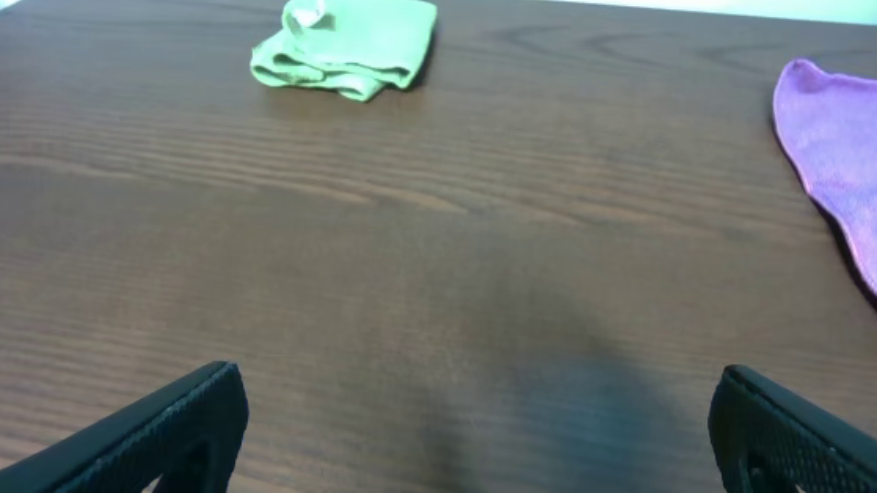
For the fingers to line up with the lime-green cloth @ (350, 43), the hand should shift ten centimetres left.
Projected onto the approach axis, the distance from the fingertips to the lime-green cloth @ (350, 43) comes to thirty-seven centimetres.
The gripper's vertical error to the lime-green cloth @ (350, 43), expressed in its own frame, is one centimetre up.
